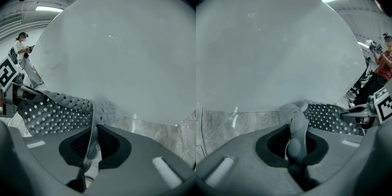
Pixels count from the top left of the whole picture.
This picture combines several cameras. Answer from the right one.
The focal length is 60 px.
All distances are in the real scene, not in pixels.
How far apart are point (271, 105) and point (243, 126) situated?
0.722 feet

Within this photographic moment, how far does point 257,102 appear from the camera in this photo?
274 millimetres

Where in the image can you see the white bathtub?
[263, 53]

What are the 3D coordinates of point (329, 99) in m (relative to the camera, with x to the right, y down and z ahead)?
(0.342, 0.018, 0.516)

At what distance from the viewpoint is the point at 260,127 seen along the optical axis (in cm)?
28.5

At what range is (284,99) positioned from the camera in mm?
328

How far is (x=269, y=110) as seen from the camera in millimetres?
365

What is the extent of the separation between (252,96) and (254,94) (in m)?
0.018

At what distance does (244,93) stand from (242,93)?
12 millimetres

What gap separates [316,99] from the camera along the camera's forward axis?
1.454 feet

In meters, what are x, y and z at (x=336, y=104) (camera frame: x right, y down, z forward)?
(0.583, 0.088, 0.698)

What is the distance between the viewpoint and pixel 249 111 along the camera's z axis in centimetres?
30.8

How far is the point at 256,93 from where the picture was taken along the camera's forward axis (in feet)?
0.754

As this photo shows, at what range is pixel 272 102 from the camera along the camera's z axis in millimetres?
308

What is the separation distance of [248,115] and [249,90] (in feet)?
0.659
